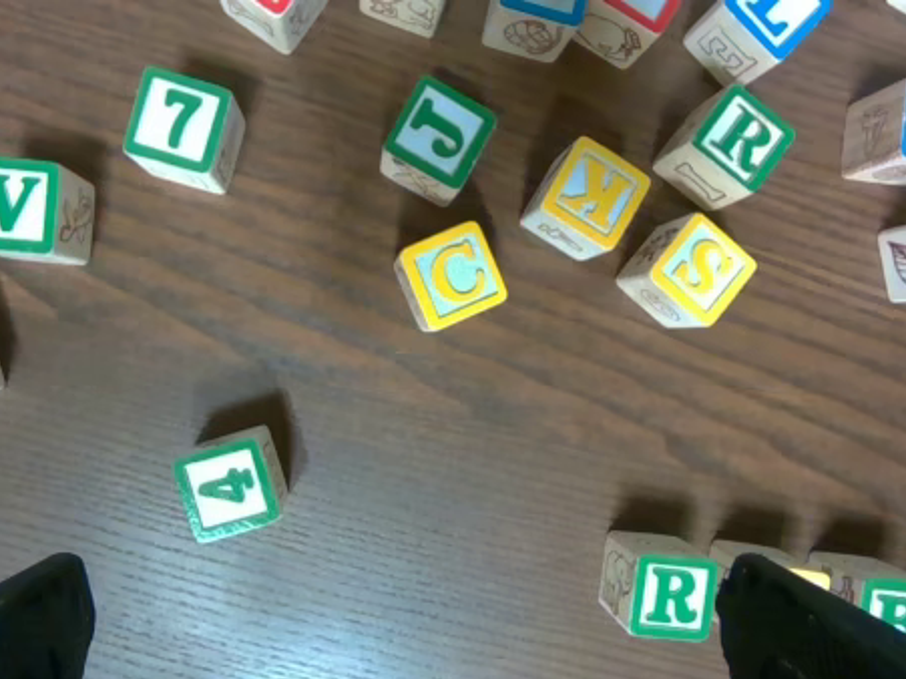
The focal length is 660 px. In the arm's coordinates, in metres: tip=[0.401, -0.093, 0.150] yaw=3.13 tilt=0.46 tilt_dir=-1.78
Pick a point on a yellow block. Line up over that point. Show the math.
Yellow block: at (446, 264)
Where the gripper would land: (356, 447)
Error right in the image: about 0.029 m
Error up in the image: about 0.066 m
Image right, in the arm's axes = (cos(yaw), sin(yaw)) = (cos(3.13), sin(3.13)) = (-1.000, 0.012)
Image up, in the arm's axes = (-sin(yaw), cos(yaw)) = (-0.012, -1.000)
Move = error right * image right + error up * image up = 0.029 * (-1.000, 0.012) + 0.066 * (-0.012, -1.000) = (-0.030, -0.066) m
Target = tip + move = (0.401, -0.093) + (-0.030, -0.066) = (0.371, -0.159) m
Length of the move = sqrt((-0.030)^2 + (-0.066)^2) = 0.072 m
Already lined up (within 0.02 m)? 0.072 >= 0.02, so no
